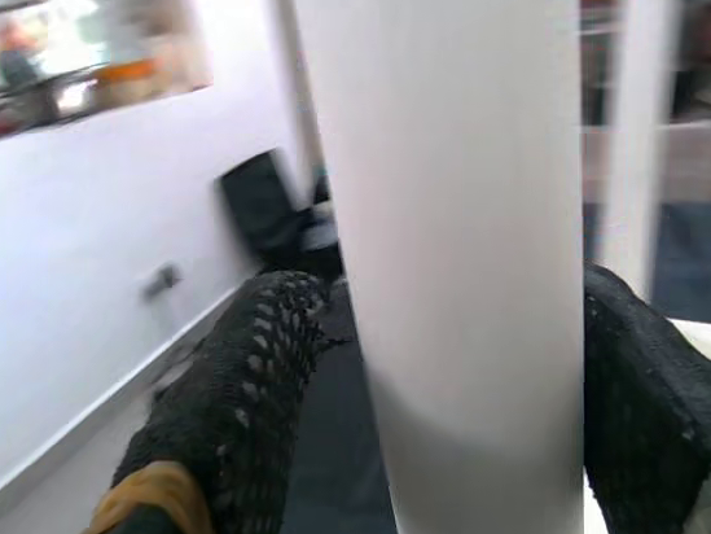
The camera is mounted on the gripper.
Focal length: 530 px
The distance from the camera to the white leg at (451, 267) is 6.0 centimetres.
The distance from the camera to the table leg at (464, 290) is 6.1 centimetres.
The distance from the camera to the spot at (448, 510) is 7.3 centimetres.
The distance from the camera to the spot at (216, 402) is 6.3 centimetres.
